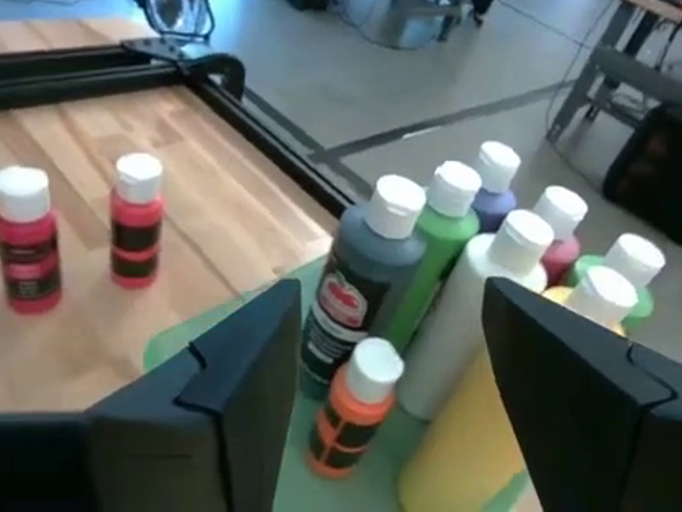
> Which thirds line could the yellow bottle at (466, 460) reach without crossing the centre of the frame: left or right? Format: JSON
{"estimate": "right"}
> To crop this photo so the purple bottle at (496, 168) stays in but the orange bottle at (351, 415) is cut off, which side should I trim from, right or left? Format: JSON
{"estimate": "left"}
> If I'm facing the camera, should I look to my right or left of the orange bottle at (351, 415) to find the purple bottle at (496, 168)? Format: JSON
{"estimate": "left"}
